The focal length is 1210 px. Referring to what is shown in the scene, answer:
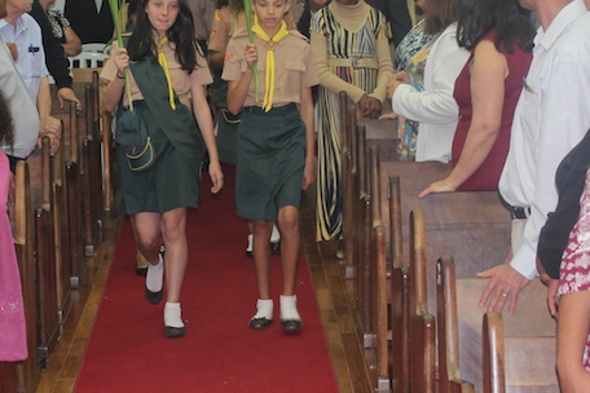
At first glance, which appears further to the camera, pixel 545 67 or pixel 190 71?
pixel 190 71

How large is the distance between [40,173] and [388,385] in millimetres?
1681

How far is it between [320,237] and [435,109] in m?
2.55

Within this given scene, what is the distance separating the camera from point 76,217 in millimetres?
6232

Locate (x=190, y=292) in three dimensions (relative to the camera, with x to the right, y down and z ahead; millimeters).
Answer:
(-524, 485, 6028)

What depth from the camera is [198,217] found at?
7.58 meters

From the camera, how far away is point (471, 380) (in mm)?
3382

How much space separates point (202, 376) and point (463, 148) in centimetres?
150

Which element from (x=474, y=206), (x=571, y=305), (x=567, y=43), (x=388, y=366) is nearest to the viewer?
(x=571, y=305)

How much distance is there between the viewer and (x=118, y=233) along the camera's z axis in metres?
7.26

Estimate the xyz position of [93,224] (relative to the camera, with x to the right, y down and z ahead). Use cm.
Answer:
(-117, 16, 695)

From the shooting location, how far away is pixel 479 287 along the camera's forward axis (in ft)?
10.6

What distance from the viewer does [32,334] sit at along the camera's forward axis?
4635mm

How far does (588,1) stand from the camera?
3.55m

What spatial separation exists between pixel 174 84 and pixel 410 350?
1854 mm

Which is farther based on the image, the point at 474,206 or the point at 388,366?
the point at 388,366

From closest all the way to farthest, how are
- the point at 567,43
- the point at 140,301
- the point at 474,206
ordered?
1. the point at 567,43
2. the point at 474,206
3. the point at 140,301

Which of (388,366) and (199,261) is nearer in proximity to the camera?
(388,366)

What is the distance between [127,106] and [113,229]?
2183mm

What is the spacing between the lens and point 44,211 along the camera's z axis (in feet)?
16.0

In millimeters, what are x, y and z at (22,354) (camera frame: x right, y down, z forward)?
(-907, 528, 3954)

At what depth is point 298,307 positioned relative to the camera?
582cm

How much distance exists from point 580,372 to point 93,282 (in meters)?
4.18
